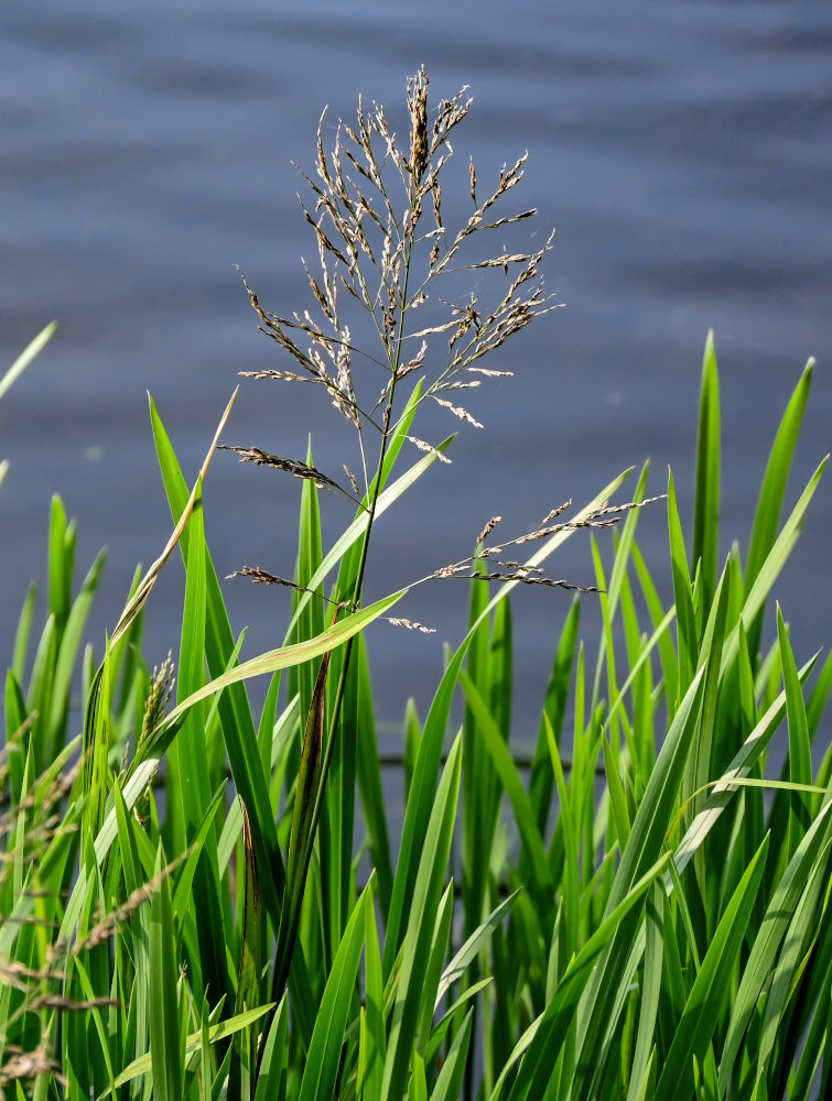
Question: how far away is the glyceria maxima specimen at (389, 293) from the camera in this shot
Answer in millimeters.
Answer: about 882 millimeters

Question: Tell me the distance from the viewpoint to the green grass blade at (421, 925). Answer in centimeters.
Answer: about 102.6 centimeters

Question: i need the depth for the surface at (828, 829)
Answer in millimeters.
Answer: about 1009 millimeters

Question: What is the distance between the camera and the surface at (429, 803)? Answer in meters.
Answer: about 1.085 meters

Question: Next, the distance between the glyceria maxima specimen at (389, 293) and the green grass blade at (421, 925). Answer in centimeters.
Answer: about 40.4 centimeters

